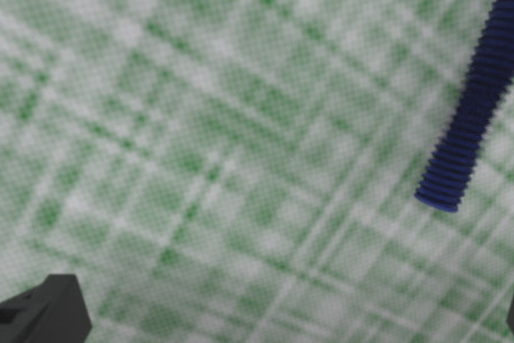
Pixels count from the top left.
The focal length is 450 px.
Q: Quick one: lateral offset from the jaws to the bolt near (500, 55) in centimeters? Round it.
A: right 6
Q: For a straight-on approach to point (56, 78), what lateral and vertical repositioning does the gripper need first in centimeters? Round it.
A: left 7, up 4
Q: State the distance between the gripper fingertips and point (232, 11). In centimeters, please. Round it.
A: 8
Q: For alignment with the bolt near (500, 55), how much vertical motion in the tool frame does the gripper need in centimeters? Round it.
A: up 5
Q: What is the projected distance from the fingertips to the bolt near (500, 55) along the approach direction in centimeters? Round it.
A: 5
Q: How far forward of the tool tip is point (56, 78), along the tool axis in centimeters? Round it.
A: 4
